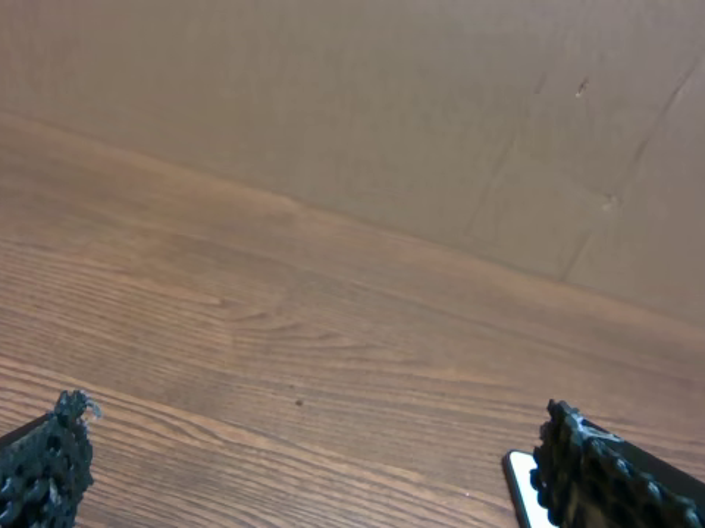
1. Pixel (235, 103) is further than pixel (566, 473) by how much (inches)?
19.0
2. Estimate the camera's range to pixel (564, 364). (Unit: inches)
19.0
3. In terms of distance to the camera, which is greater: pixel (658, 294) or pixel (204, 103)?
pixel (658, 294)
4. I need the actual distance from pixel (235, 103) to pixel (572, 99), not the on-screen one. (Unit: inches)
15.5
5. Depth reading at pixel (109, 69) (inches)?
22.0
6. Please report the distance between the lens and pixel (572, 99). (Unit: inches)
22.0
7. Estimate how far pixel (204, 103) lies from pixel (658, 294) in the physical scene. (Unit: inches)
25.3
